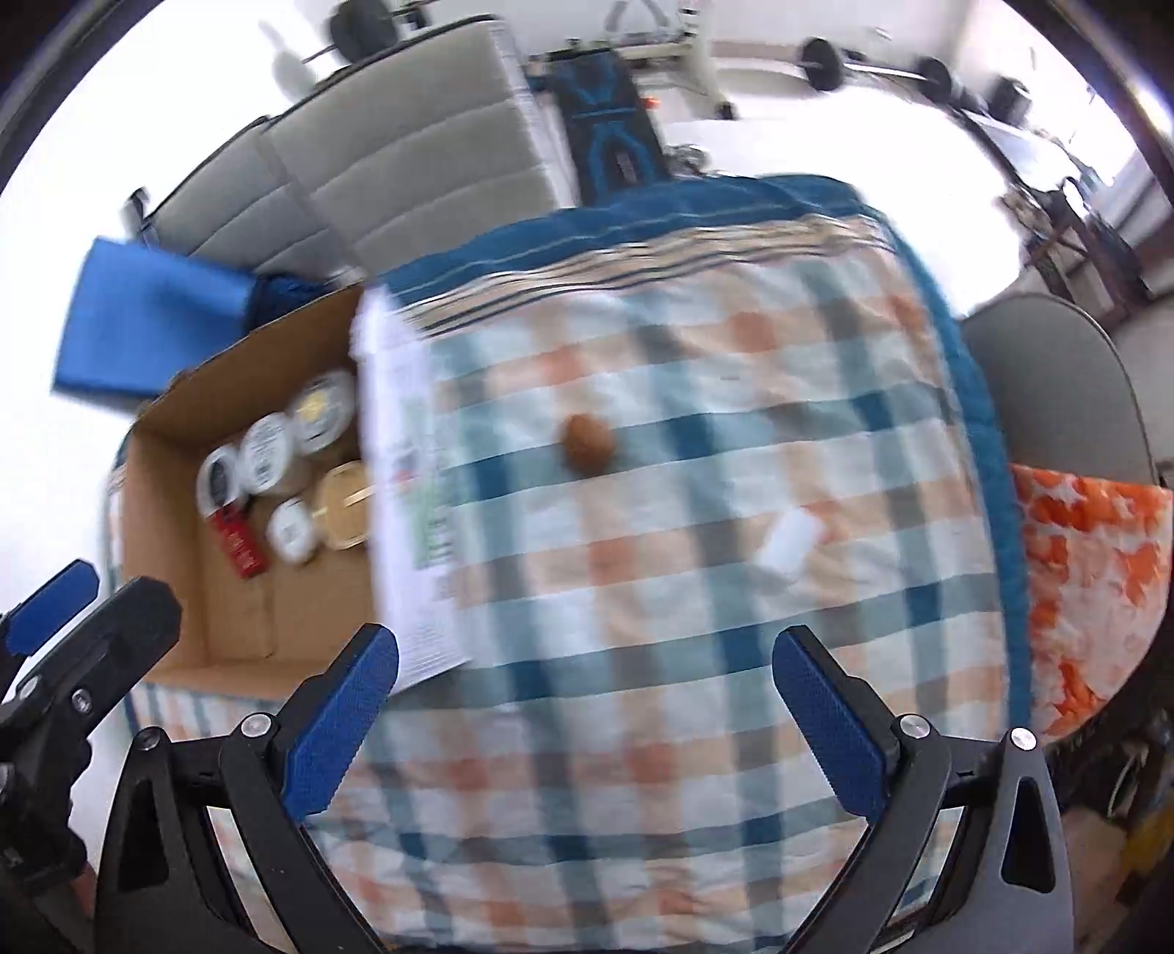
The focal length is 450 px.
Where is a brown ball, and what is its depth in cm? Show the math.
Position in the image: (588, 445)
Opposite edges: (588, 414), (588, 475)
Apparent size = 475 − 414 = 61 px
Actual size ≈ 4.0 cm
Depth = focal length × actual size / apparent size = 450 × 4.0 / 61 = 29.5 cm
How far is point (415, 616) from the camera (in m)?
0.22
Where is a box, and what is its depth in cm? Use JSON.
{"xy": [254, 637], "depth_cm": 31.8}
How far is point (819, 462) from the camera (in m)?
0.27
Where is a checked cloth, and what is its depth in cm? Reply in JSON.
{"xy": [613, 780], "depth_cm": 26.4}
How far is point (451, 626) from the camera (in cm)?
27.1
